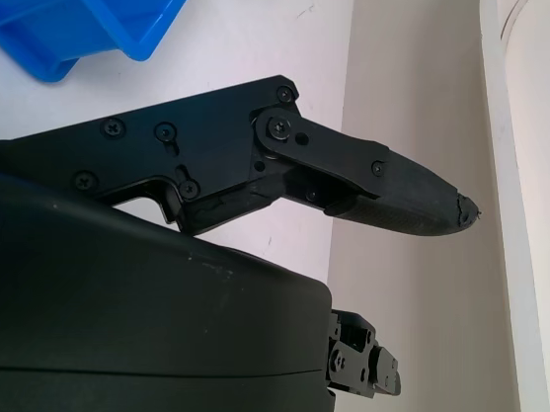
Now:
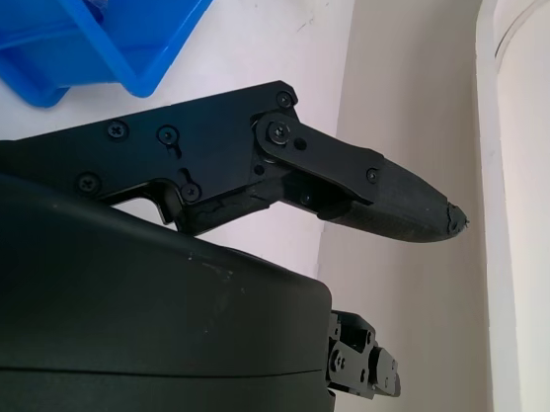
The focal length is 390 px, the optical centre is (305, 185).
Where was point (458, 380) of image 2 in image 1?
[474, 358]
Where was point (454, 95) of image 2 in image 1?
[459, 76]
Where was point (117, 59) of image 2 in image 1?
[116, 26]
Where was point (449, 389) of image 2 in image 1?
[465, 367]
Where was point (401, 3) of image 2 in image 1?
out of view
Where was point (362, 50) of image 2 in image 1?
[366, 38]
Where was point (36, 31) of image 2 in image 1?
[36, 0]
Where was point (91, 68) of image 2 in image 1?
[91, 38]
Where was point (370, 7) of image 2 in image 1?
out of view
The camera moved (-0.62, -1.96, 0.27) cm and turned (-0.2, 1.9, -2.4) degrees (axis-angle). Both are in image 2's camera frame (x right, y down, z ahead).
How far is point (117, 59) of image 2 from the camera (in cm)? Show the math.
In image 1: (116, 26)
Lens distortion: small
Corrected for the turn = (116, 26) rotated by (0.2, -1.9, 2.4) degrees = (107, 14)
Disparity in y = 14 - 59 = -45 px
Pixels from centre = 14 - 185 = -171 px
Depth = (focal length × move down - pixels from centre × move ahead) / disparity = (390 × (-1.96) - (-171) × 0.27) / (-45) = (-764.4 - (-46.17)) / (-45) = -718.23 / (-45) = 16.0 cm
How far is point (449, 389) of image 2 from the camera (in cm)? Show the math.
In image 1: (465, 367)
Lens distortion: small
Corrected for the turn = (465, 367) rotated by (0.2, -1.9, 2.4) degrees = (442, 369)
Disparity in y = 369 - 389 = -20 px
Pixels from centre = 369 - 185 = 184 px
Depth = (focal length × move down - pixels from centre × move ahead) / disparity = (390 × (-1.96) - 184 × 0.27) / (-20) = (-764.4 - 49.68) / (-20) = -814.08 / (-20) = 40.7 cm
